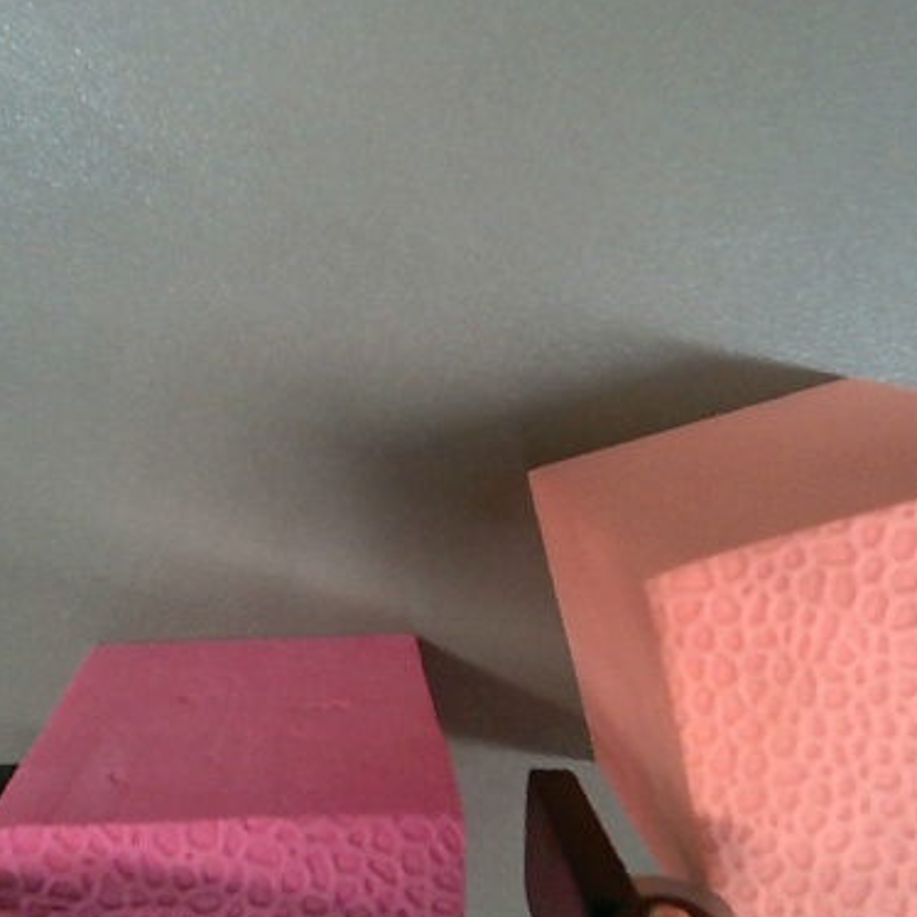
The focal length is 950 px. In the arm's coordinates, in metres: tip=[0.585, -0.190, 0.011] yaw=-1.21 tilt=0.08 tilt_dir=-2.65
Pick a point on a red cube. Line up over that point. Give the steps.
Red cube: at (229, 839)
Going straight down, the gripper lands at: (274, 830)
Offset right in the image ≈ -0.003 m
Offset up in the image ≈ 0.024 m
Image right, in the arm's axes = (cos(yaw), sin(yaw)) = (cos(-1.21), sin(-1.21)) = (0.353, -0.936)
Image up, in the arm's axes = (-sin(yaw), cos(yaw)) = (0.936, 0.353)
Move = offset right · image right + offset up · image up = -0.003 · (0.353, -0.936) + 0.024 · (0.936, 0.353) = (0.021, 0.011) m
Goal = tip + move = (0.585, -0.190) + (0.021, 0.011) = (0.606, -0.179) m
Distance to move = √(0.021² + 0.011²) = 0.024 m
Lined up already (within 0.02 m)? 0.024 ≥ 0.02, so no
